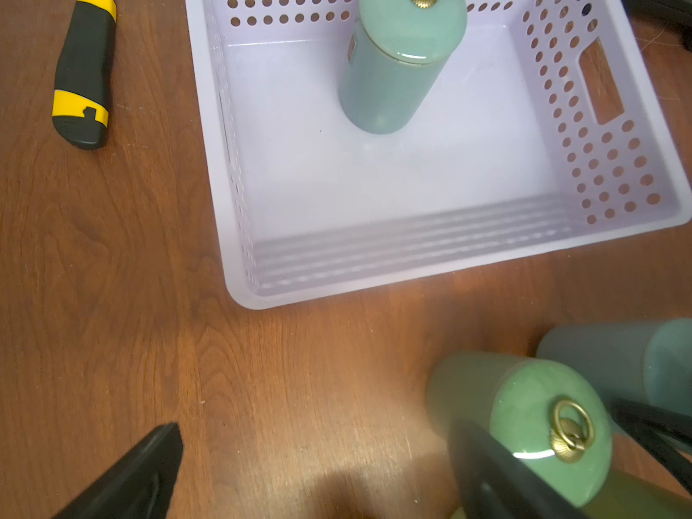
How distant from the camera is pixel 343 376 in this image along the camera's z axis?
0.807 ft

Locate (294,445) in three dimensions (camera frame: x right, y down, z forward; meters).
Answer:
(-0.042, 0.140, 0.228)

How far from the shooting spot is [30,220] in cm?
21.3

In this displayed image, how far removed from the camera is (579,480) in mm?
175

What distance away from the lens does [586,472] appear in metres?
0.177

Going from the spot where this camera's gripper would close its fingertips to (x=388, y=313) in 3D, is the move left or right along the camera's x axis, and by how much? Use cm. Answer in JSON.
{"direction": "right", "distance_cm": 4.6}

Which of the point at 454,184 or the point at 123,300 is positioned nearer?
the point at 123,300

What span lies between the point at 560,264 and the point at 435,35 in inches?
9.11

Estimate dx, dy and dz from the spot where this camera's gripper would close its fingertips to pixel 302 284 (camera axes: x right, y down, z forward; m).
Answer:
(-0.029, -0.031, 0.155)

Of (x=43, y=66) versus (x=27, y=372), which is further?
(x=43, y=66)

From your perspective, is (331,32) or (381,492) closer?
(381,492)

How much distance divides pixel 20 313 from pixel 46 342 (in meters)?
0.030

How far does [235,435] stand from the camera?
220mm

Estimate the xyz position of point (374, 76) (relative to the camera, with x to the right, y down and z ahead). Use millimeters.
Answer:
(21, -133, 231)

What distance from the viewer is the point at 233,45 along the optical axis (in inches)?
10.77

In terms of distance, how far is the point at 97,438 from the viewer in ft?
0.651

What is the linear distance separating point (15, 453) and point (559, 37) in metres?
0.561

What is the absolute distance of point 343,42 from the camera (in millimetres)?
299

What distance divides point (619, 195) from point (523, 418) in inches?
8.33

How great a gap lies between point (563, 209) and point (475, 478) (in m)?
0.312

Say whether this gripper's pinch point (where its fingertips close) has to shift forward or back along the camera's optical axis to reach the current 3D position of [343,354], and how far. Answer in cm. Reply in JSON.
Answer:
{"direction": "forward", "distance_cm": 15.5}

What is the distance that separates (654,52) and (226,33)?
48.1 centimetres

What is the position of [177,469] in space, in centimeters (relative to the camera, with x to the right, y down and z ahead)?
(-5.2, 6.1, 8.4)

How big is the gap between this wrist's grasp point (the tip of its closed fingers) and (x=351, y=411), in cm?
16.3

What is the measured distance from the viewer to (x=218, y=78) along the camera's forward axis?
0.669ft
